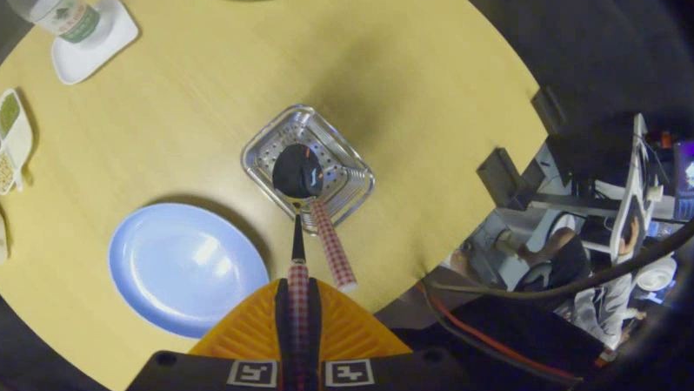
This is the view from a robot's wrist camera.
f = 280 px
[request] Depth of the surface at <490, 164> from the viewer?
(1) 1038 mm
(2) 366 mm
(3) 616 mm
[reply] (2) 366 mm
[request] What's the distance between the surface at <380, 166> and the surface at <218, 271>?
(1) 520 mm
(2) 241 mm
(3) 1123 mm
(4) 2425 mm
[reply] (2) 241 mm
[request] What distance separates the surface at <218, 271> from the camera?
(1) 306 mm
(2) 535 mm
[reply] (1) 306 mm
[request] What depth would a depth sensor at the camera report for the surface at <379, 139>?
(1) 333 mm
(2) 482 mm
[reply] (1) 333 mm
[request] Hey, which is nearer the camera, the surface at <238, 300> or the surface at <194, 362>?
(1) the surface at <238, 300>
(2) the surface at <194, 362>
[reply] (2) the surface at <194, 362>
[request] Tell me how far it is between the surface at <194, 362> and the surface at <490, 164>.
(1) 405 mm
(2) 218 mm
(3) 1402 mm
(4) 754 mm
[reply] (1) 405 mm
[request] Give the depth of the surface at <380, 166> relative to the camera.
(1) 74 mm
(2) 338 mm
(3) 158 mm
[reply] (2) 338 mm
